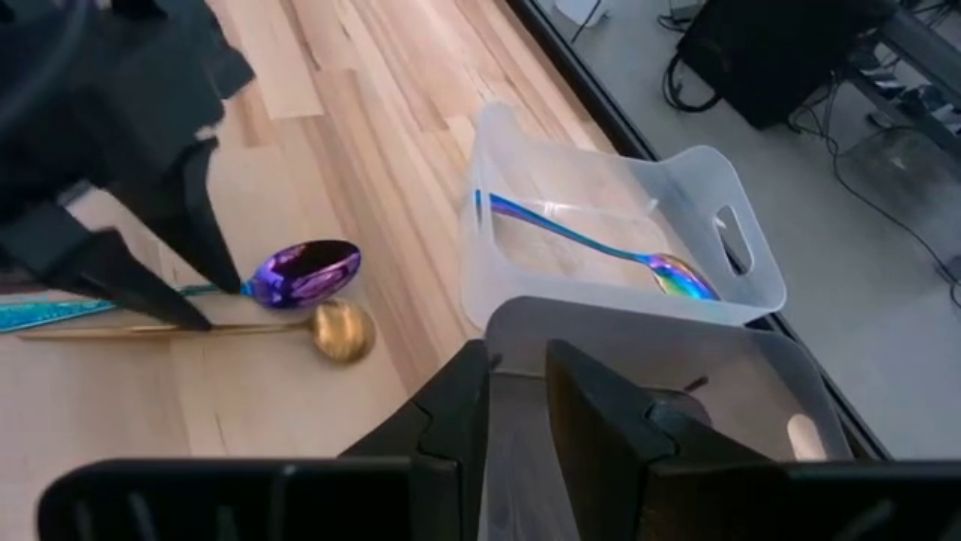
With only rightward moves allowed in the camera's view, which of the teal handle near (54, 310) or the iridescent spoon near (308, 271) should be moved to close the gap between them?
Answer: the teal handle
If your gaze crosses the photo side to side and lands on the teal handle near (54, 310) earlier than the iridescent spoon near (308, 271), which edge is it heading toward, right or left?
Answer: right
